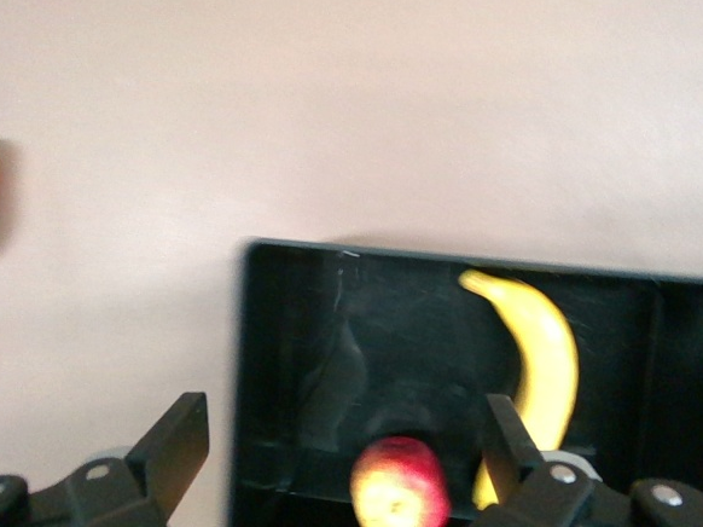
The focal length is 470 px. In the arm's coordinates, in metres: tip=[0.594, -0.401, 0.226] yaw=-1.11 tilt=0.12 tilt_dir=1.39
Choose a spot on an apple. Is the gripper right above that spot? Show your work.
Apple: pixel (399, 479)
Going straight down, the gripper lands at: (389, 312)
Offset right in the picture ~ 0.009 m
Offset up in the picture ~ -0.110 m
Picture right, in the arm's axes = (cos(yaw), sin(yaw)) = (cos(-1.11), sin(-1.11)) = (0.445, -0.896)
Picture up, in the arm's axes = (-sin(yaw), cos(yaw)) = (0.896, 0.445)
Move = offset right * picture right + offset up * picture up = 0.009 * (0.445, -0.896) + (-0.110) * (0.896, 0.445) = (-0.095, -0.057) m
New position = tip + move = (0.594, -0.401) + (-0.095, -0.057) = (0.499, -0.458) m
Distance to move = sqrt((-0.095)**2 + (-0.057)**2) = 0.111 m
Lined up (within 0.02 m)? 0.111 >= 0.02, so no
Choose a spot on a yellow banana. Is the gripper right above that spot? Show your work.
Yellow banana: pixel (546, 393)
Going straight down, the gripper lands at: (389, 312)
Offset right in the picture ~ 0.116 m
Offset up in the picture ~ -0.053 m
Picture right, in the arm's axes = (cos(yaw), sin(yaw)) = (cos(-1.11), sin(-1.11)) = (0.445, -0.896)
Picture up, in the arm's axes = (-sin(yaw), cos(yaw)) = (0.896, 0.445)
Move = offset right * picture right + offset up * picture up = 0.116 * (0.445, -0.896) + (-0.053) * (0.896, 0.445) = (0.004, -0.128) m
New position = tip + move = (0.594, -0.401) + (0.004, -0.128) = (0.598, -0.529) m
Distance to move = sqrt(0.004**2 + (-0.128)**2) = 0.128 m
Lined up (within 0.02 m)? 0.128 >= 0.02, so no
